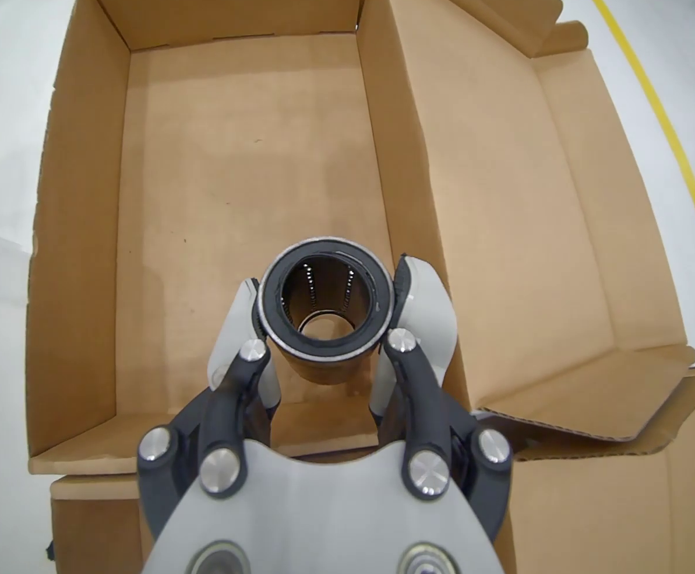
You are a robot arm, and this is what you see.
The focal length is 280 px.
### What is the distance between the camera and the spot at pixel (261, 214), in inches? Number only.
8.2

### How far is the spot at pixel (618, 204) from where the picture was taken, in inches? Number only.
9.8

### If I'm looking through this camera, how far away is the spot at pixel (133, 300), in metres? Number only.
0.192

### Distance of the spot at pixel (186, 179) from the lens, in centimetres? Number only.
20.8

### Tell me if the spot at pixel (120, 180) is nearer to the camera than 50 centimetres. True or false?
True

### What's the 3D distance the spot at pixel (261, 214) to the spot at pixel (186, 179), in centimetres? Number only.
6.6

